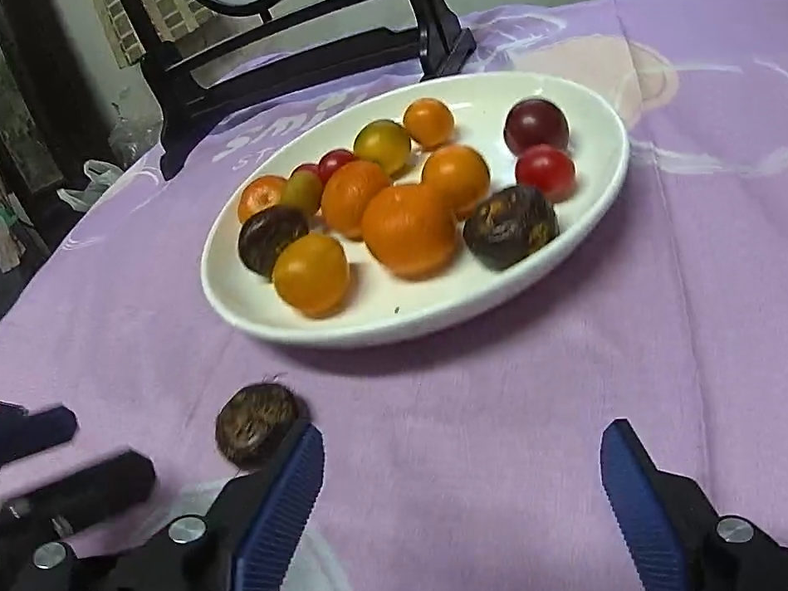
(1) The red tomato at column 545, row 168 sits toward which compass direction, west or east, if this photo was taken with the camera level and looking north?
Solution: east
(2) In Hebrew reading order, which of the red tomato at column 545, row 168 or the orange fruit at column 408, row 221 would be read first?
Solution: the red tomato
